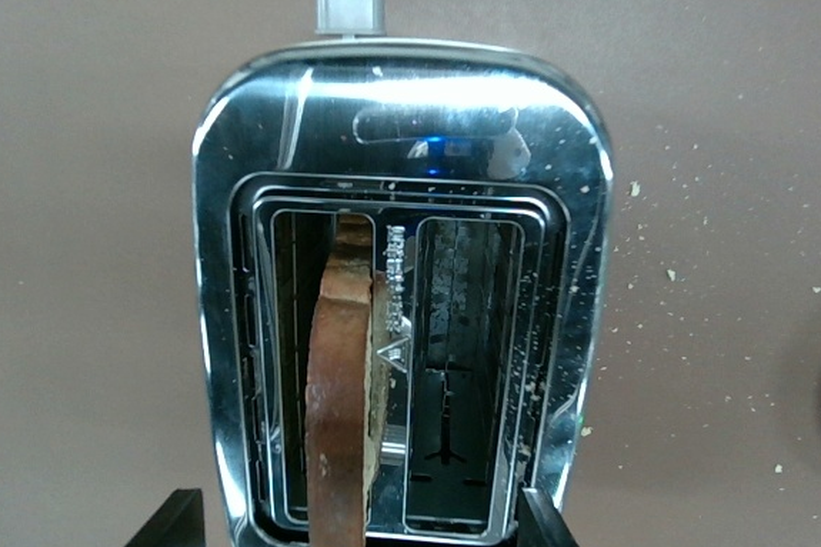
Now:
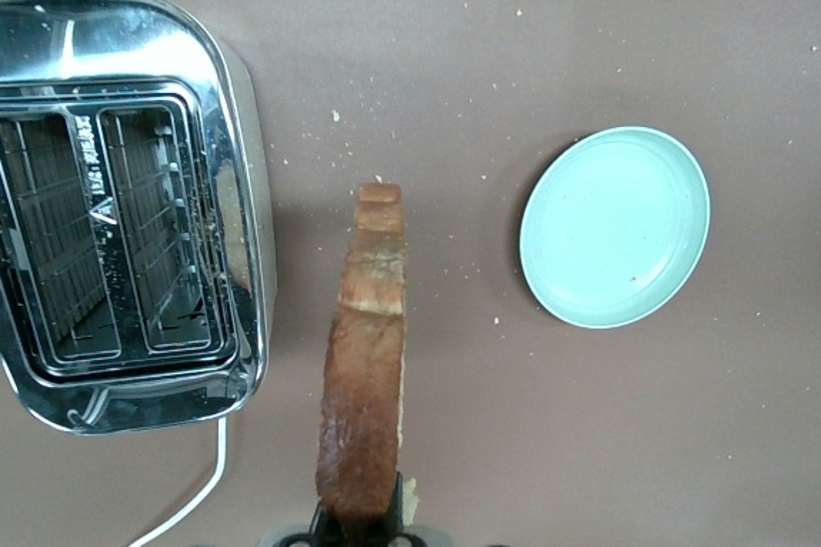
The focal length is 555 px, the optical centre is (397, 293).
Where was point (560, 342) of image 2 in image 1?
out of view
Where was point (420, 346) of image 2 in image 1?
[667, 479]
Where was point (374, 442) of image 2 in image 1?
moved
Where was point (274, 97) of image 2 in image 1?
hidden
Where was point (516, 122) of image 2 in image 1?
out of view
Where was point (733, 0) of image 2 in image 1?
out of view
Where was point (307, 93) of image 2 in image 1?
hidden
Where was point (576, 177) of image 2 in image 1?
out of view
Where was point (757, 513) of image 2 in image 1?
out of view
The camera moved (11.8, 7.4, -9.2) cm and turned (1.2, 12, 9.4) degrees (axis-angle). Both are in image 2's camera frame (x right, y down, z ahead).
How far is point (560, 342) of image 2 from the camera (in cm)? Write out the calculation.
In image 1: out of view, so can't triangulate
Estimated depth ~ 59.1 cm
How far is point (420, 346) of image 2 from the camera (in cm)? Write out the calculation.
In image 1: (667, 479)
Lens distortion: small
With the camera's turn undone = (667, 479) rotated by (-1.2, -12, -9.4) degrees = (561, 443)
Shift in x = 561 - 420 = 141 px
Pixels from centre = 561 - 397 = 164 px
Depth = (focal length * move right - pixels from centre * move ahead) / shift = (555 * 11.8 - 164 * (-9.2)) / 141 = (6549 - (-1508.8)) / 141 = 8057.8 / 141 = 57.1 cm
